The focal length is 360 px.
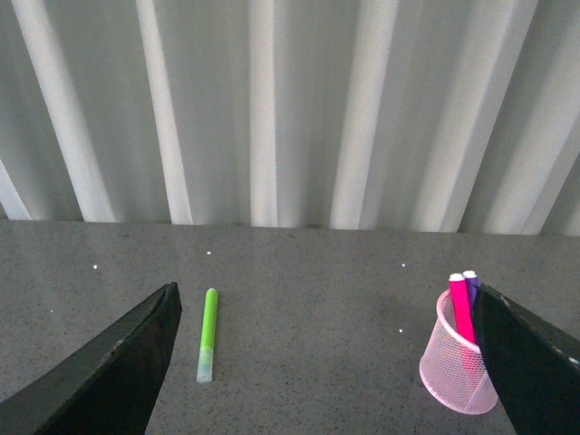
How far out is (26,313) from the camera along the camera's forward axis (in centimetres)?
45.8

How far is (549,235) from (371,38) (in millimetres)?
517

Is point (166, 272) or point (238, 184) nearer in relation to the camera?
point (166, 272)

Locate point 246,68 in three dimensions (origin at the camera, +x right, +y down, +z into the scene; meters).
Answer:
(-0.066, -0.231, 0.539)

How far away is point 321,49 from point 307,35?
3.2 centimetres

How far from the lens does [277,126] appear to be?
54.5 cm

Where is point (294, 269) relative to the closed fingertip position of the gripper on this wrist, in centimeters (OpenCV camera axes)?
(-0.1, 5.1, 45.9)

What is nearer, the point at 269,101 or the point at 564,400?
the point at 564,400

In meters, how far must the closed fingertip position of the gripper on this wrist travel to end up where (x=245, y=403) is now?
0.317

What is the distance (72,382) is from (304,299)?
0.452 meters

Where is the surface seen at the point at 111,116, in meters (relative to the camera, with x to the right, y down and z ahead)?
(-0.286, -0.170, 0.573)

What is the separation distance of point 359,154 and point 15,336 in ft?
1.729

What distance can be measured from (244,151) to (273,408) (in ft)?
1.338

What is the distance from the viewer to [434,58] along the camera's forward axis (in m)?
0.547

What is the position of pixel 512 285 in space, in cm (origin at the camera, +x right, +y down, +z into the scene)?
(34.3, 9.6, 55.4)

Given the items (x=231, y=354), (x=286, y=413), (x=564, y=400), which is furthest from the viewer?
(x=231, y=354)

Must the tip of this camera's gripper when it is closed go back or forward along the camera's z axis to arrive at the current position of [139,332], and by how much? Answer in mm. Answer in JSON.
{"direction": "back", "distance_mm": 25}

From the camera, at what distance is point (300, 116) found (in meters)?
0.560

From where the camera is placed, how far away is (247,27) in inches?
19.61

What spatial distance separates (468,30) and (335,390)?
51.4 cm

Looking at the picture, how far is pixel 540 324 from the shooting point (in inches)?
3.15

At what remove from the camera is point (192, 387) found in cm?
38.0

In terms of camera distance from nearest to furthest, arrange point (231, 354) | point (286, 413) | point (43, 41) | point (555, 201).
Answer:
point (286, 413) → point (231, 354) → point (43, 41) → point (555, 201)

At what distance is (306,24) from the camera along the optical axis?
492mm

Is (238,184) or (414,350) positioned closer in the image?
(414,350)

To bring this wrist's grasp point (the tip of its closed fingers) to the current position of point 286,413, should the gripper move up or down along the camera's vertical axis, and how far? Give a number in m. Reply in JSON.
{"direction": "down", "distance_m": 0.170}

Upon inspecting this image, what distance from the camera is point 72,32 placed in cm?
48.9
